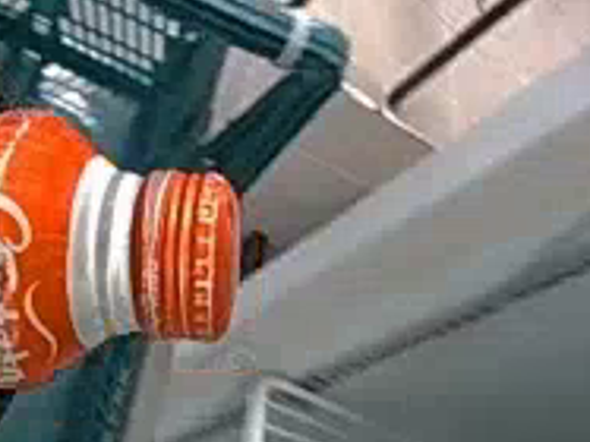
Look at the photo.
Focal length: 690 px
measured distance the bottle seen at <4, 250> to the point at <345, 48> = 113 millimeters
spatial distance the point at <17, 374> to the point at <329, 184> = 1318 millimeters
distant one of the point at <389, 42>, the bottle seen at <4, 250> = The point at <389, 42>
the point at <329, 184> z distance from camera = 1446 millimeters
which farther the point at <509, 408> vs the point at <468, 93> = The point at <468, 93>
farther from lens, the point at <17, 374> or the point at <244, 329> = The point at <244, 329>
